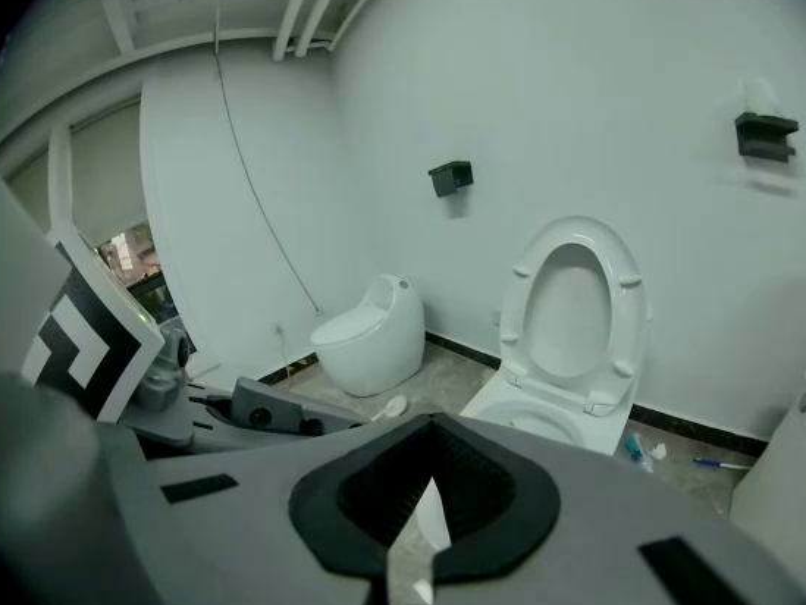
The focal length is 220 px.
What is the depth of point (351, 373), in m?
1.13
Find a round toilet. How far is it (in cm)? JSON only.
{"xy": [372, 338], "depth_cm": 110.6}
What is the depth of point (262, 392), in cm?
10.0
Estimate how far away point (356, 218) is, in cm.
173.4
